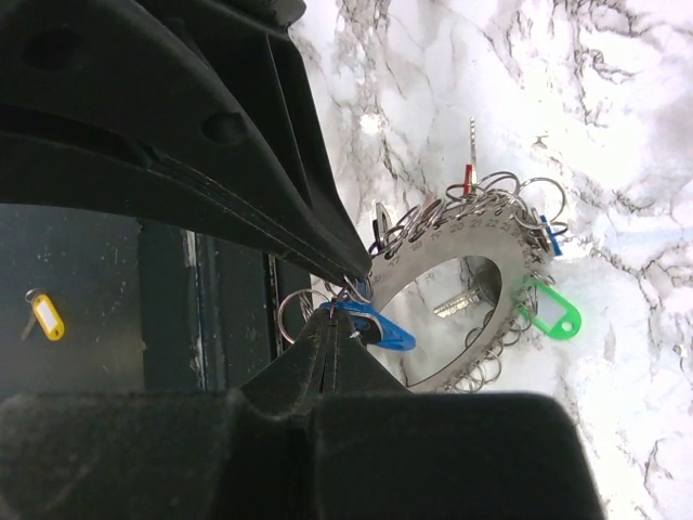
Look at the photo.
The depth of point (341, 190) is thirty-one centimetres.
The distance between the lens and point (472, 262) is twenty-seven centimetres.
The range from the camera to point (531, 230) is eighteen centimetres.
The camera is separated from point (177, 297) by thirty-five centimetres.
